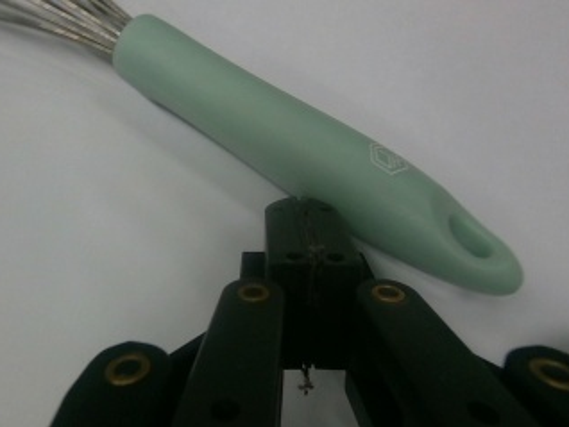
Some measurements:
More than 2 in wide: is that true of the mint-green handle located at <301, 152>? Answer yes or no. no
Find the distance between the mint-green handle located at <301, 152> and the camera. Roughly 3.5 in from the viewpoint.
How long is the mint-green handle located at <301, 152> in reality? Maybe 5.2 in.
